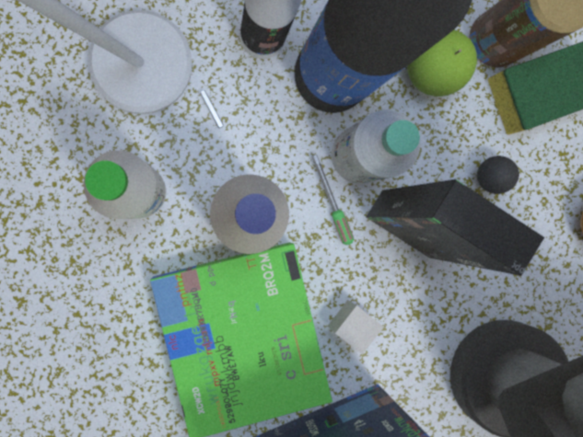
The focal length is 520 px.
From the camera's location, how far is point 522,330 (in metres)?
0.588

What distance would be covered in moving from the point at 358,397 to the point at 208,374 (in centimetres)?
17.0

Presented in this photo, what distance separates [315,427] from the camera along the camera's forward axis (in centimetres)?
54.9

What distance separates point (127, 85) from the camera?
538 mm

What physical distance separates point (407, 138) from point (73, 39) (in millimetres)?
370

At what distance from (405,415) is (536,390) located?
0.383 ft

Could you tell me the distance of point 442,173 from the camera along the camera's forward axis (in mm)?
610

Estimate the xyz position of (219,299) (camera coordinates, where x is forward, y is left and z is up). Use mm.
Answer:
(538, 76, -85)

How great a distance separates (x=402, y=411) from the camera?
518mm

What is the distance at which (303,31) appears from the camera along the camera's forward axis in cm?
58.5

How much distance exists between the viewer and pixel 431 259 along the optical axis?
609mm

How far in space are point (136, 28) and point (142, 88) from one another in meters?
0.064

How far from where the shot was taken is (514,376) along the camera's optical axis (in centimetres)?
54.3

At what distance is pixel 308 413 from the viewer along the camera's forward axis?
0.587 meters

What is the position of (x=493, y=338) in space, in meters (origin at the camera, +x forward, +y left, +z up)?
(0.583, -0.217, -0.130)

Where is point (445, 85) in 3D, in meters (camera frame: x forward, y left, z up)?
(0.555, -0.159, 0.139)
